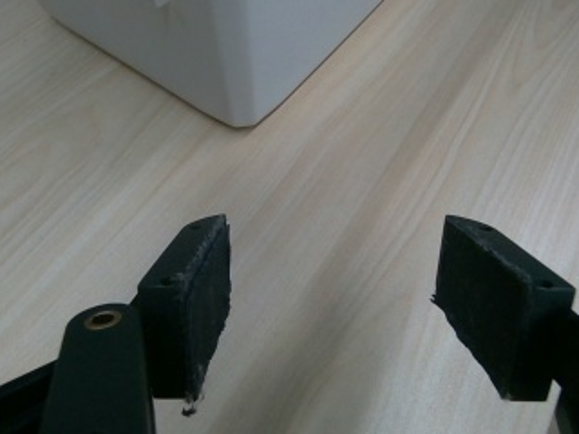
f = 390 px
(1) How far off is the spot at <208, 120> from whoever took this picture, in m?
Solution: Around 0.205 metres.
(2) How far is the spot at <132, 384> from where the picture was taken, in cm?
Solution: Around 5.5 centimetres.
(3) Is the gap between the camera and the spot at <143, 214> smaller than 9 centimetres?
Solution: No.
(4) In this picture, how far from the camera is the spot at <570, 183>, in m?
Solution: Around 0.194 metres.
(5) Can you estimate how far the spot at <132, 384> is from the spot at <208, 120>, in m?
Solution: Around 0.168 metres.
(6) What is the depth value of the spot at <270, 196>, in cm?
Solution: Around 18.7 centimetres.
